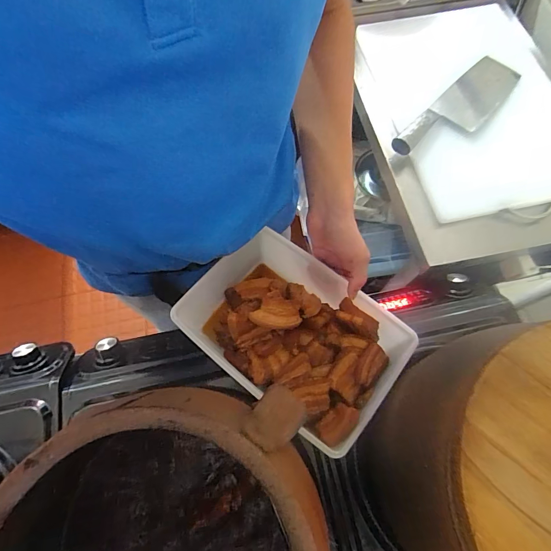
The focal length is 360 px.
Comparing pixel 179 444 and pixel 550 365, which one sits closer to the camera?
pixel 550 365

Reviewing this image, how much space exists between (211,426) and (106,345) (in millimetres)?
347

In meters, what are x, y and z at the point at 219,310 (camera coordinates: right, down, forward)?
(-0.083, 0.052, 0.529)

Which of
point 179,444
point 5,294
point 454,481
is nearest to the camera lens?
point 454,481

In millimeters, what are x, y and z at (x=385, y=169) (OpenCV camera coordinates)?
(205, -198, 666)

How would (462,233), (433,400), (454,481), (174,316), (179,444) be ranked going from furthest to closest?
(462,233), (174,316), (179,444), (433,400), (454,481)

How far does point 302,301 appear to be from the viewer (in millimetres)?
501

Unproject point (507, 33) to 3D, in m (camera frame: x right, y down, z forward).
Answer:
(0.517, -0.540, 0.799)

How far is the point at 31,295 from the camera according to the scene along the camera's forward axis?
1.489 meters

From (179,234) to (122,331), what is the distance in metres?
1.056

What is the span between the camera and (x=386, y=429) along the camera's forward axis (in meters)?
0.374

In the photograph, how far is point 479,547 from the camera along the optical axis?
0.727 feet

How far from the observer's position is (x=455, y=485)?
243mm

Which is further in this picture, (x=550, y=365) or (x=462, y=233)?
(x=462, y=233)

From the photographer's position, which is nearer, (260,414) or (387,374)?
(260,414)

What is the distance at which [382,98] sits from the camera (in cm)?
94.5

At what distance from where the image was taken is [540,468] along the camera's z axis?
0.239 meters

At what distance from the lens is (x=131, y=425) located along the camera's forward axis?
25.9 centimetres

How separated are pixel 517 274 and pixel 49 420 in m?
0.791

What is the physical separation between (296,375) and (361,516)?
193 millimetres

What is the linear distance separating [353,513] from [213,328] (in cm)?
29.7

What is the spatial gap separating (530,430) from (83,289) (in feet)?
4.663

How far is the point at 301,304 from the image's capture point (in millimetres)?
495
